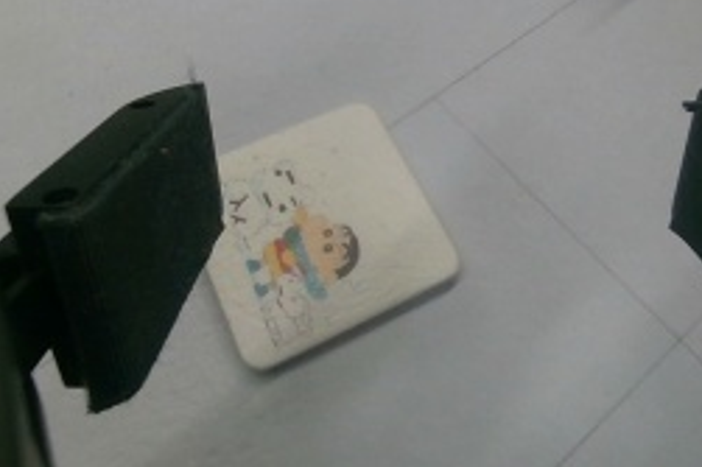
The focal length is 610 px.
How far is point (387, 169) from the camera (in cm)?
16.2
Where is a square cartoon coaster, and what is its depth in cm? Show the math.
Position in the image: (337, 247)
Edge pixels: (211, 279), (415, 180)
Span in pixels = sqrt((415 - 211)^2 + (279 - 180)^2) = 227 px
True span ≈ 5.6 cm
Depth = focal length * true span / span in pixels = 610 * 5.6 / 227 = 15.0 cm
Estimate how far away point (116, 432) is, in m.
0.133
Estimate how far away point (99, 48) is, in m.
0.183
